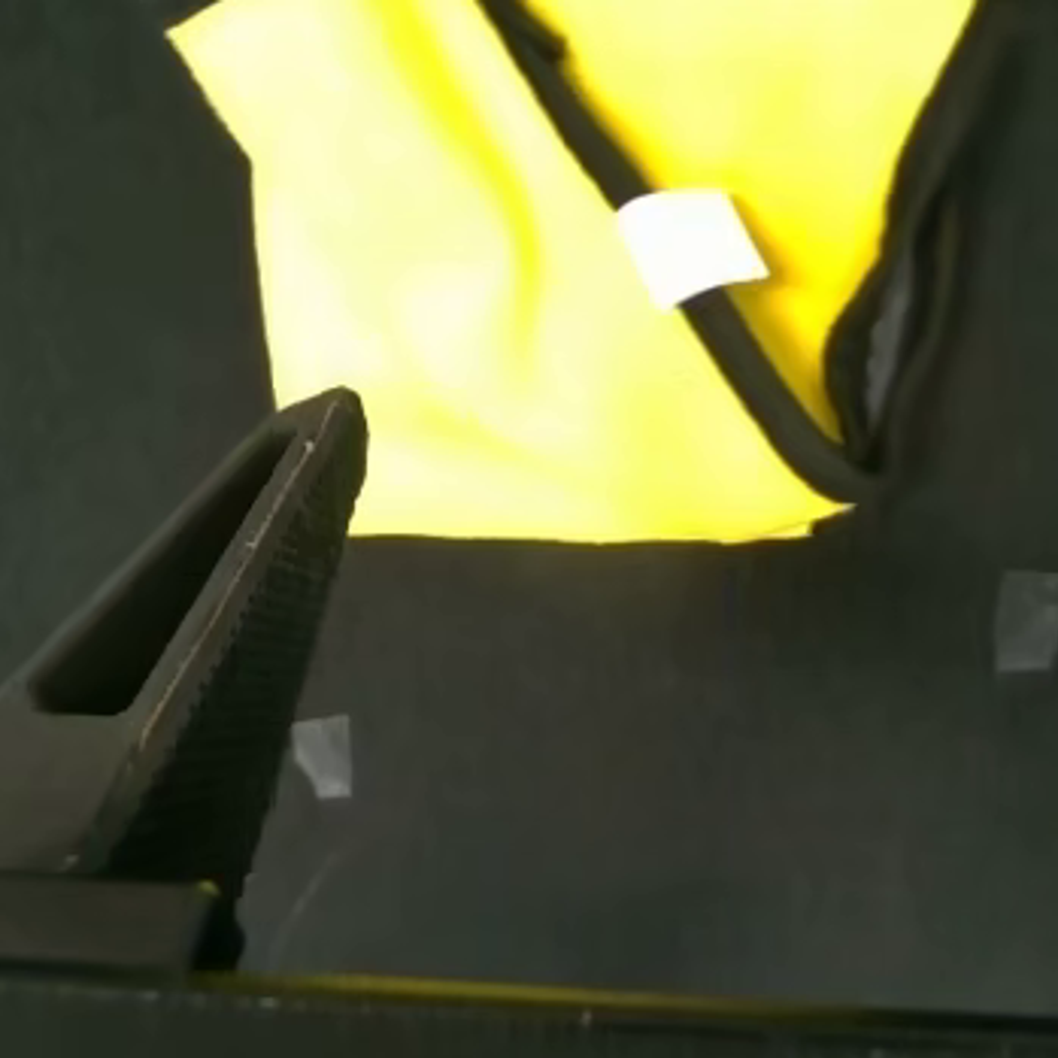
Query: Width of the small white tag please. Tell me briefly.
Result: Just about 23 mm.
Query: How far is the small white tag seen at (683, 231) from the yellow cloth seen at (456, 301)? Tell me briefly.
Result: Straight line: 49 mm.
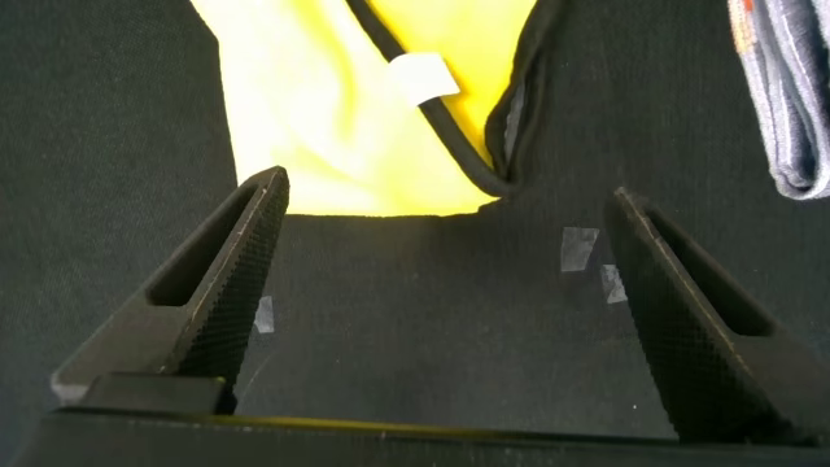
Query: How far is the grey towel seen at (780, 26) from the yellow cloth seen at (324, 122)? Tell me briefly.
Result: Straight line: 228 mm.
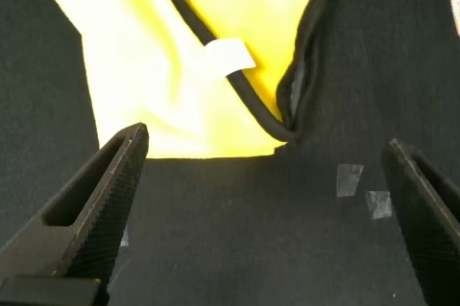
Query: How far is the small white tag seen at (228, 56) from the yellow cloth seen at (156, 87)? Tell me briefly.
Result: Straight line: 48 mm.
